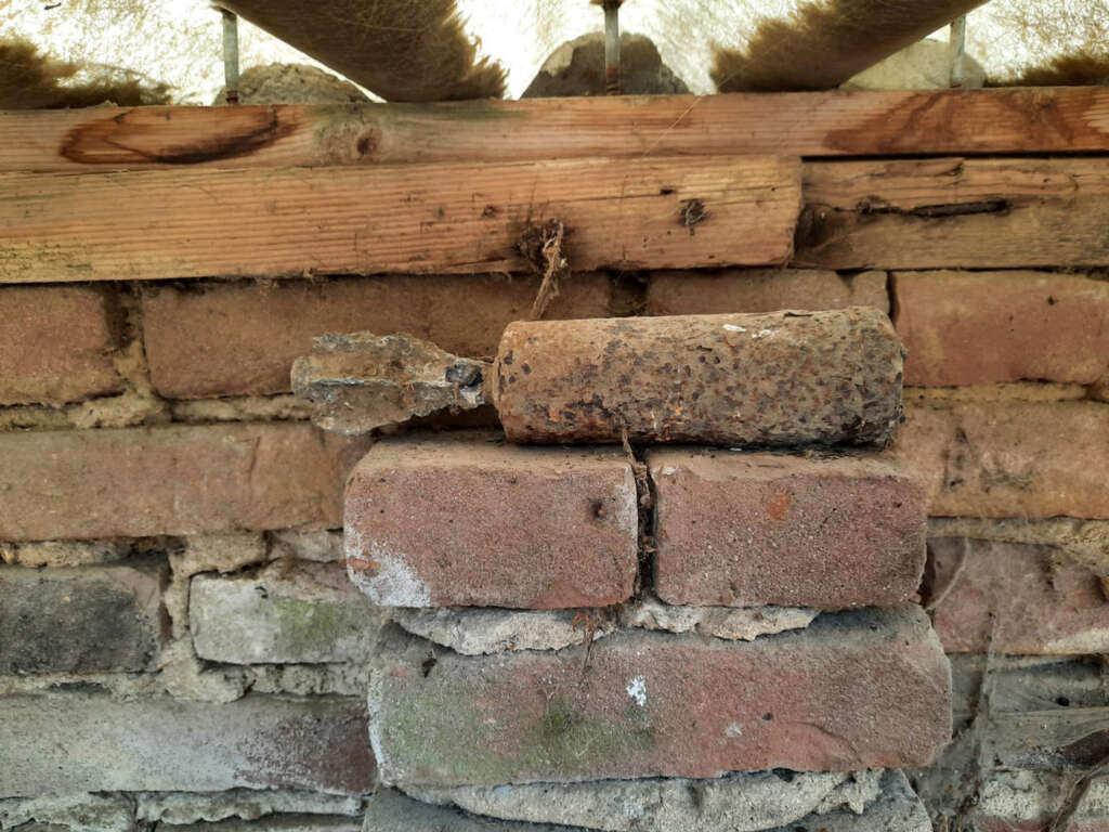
### Test: the rusted metal pipe end located at column 382, row 380 width greater than 18 mm?
Yes

### Which is at less depth: the rusted metal pipe end located at column 382, row 380 or the gray brick located at column 282, row 616?
The rusted metal pipe end

### Do you know how wide the metal bolt located at column 230, row 55 is?
6 mm

### I'd like the distance from the camera to the metal bolt located at column 230, row 55.
355 mm

